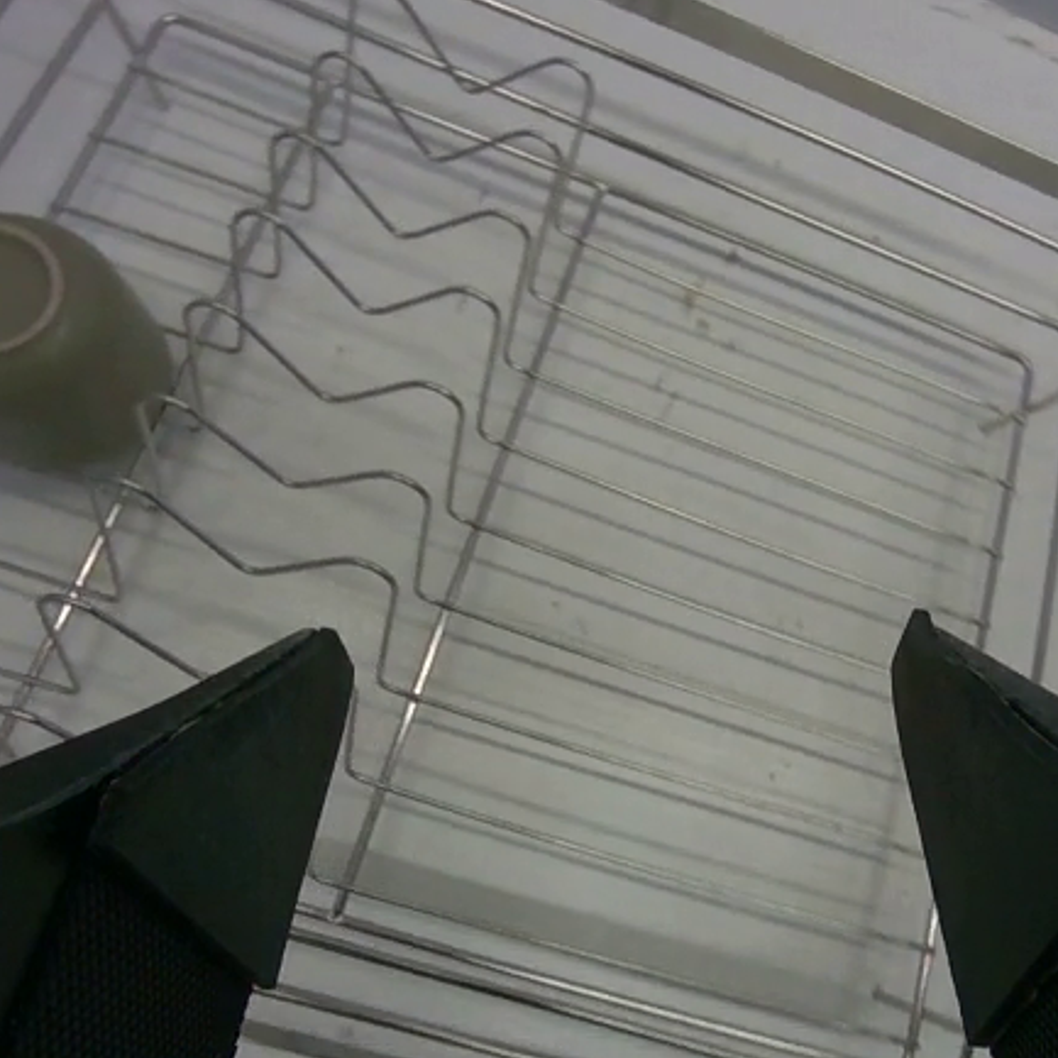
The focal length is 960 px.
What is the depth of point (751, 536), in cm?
37.4
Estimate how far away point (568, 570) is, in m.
0.354
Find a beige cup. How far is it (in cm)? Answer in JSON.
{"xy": [30, 348], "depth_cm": 25.3}
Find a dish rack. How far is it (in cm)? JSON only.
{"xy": [612, 379], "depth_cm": 37.8}
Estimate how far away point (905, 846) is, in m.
0.356
